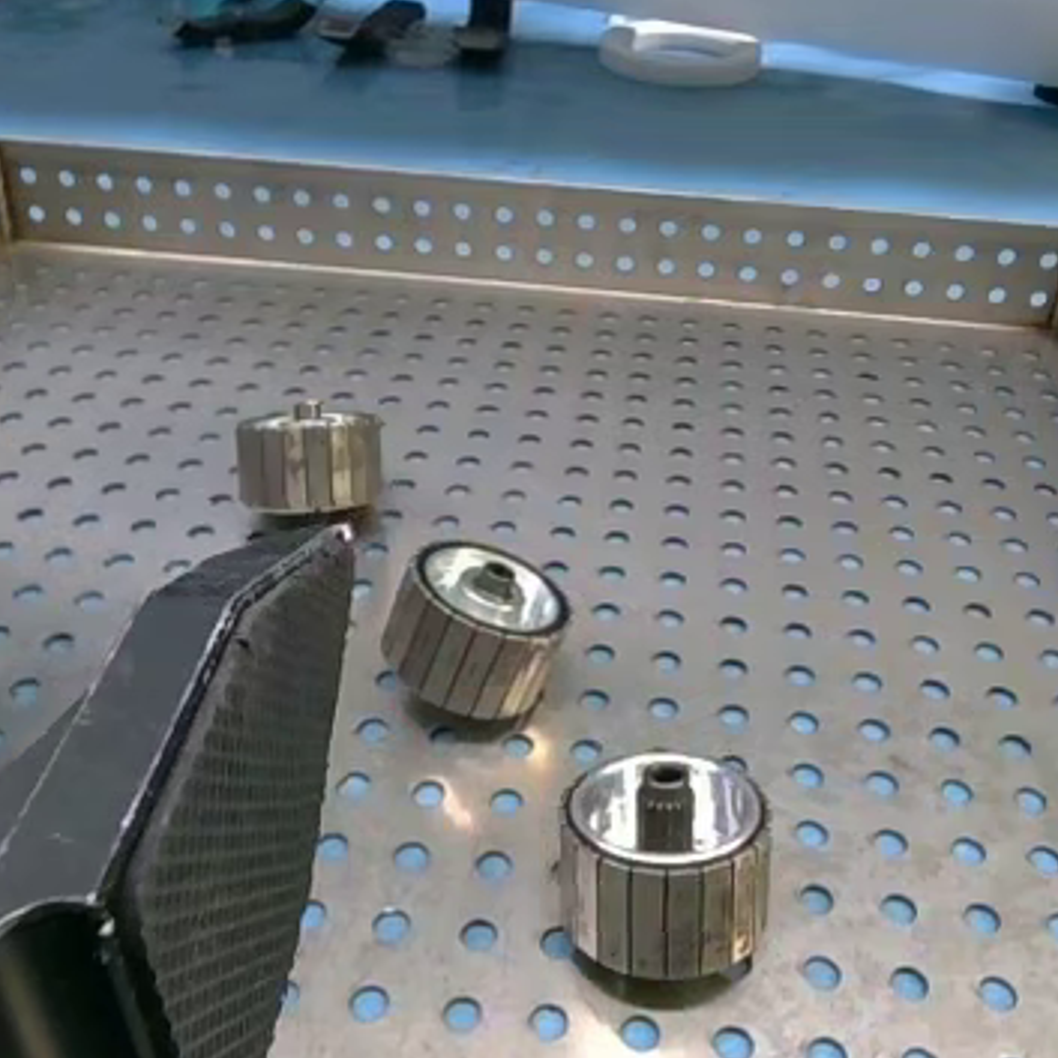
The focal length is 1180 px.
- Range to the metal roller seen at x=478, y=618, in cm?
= 23
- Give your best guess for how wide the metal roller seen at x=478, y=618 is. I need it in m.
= 0.03
